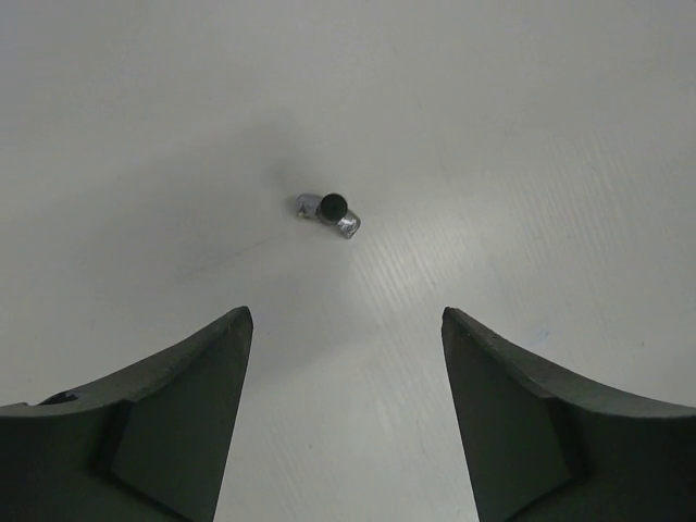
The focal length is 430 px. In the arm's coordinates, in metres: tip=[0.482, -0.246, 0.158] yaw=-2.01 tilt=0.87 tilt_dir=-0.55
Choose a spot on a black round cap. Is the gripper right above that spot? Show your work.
Black round cap: at (334, 206)
Where the gripper would land: (323, 288)
Error right in the picture: about 0.003 m
Error up in the picture: about 0.049 m
Picture right, in the arm's axes = (cos(yaw), sin(yaw)) = (cos(-2.01), sin(-2.01)) = (-0.425, -0.905)
Picture up, in the arm's axes = (-sin(yaw), cos(yaw)) = (0.905, -0.425)
Move = error right * picture right + error up * picture up = 0.003 * (-0.425, -0.905) + 0.049 * (0.905, -0.425) = (0.043, -0.024) m
Target = tip + move = (0.482, -0.246) + (0.043, -0.024) = (0.525, -0.270) m
Distance to move = sqrt(0.043^2 + (-0.024)^2) = 0.049 m
Lined up (within 0.02 m)? 0.049 >= 0.02, so no
